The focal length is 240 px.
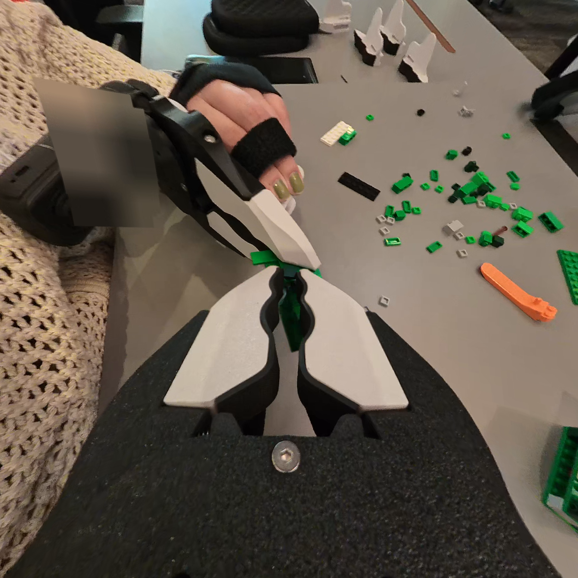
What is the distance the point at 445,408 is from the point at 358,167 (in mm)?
297

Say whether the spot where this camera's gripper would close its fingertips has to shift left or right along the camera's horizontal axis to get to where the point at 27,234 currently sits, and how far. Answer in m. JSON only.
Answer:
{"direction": "left", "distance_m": 0.150}

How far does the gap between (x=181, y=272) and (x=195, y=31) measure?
50.2 centimetres

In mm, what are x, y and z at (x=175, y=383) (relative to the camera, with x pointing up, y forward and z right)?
(-26, 68, -32)

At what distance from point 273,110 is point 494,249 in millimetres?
265

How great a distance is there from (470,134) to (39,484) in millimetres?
554

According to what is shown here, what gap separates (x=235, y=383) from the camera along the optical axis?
0.220ft

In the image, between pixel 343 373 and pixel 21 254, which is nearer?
pixel 343 373

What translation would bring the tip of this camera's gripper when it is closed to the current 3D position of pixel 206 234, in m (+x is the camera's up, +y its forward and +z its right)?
(0.044, 0.096, -0.081)

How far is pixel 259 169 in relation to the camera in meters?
0.140

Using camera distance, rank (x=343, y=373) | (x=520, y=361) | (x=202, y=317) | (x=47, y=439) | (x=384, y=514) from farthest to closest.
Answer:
(x=520, y=361) → (x=47, y=439) → (x=202, y=317) → (x=343, y=373) → (x=384, y=514)

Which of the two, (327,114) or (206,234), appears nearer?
(206,234)

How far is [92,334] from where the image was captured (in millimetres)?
188

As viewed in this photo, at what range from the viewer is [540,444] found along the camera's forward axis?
0.189 m

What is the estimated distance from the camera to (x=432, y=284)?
239 mm

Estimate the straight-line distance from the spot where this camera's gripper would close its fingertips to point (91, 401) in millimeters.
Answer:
163

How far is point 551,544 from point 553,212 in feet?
1.071

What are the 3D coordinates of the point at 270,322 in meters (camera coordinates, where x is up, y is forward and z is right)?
(-0.014, 0.101, -0.008)

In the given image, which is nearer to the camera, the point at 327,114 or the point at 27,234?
the point at 27,234

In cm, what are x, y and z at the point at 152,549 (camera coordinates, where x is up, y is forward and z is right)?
(-4.1, 3.8, -2.2)

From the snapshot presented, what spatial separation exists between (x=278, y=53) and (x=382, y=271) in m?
0.458

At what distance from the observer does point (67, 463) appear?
6.03 inches

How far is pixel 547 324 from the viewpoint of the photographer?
23.3cm

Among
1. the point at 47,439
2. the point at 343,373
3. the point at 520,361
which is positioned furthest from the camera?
the point at 520,361

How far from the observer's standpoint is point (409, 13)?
21.49 inches

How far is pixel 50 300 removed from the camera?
14.0cm

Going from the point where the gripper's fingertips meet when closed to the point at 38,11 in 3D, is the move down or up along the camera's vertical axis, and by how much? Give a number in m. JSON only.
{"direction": "up", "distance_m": 0.247}
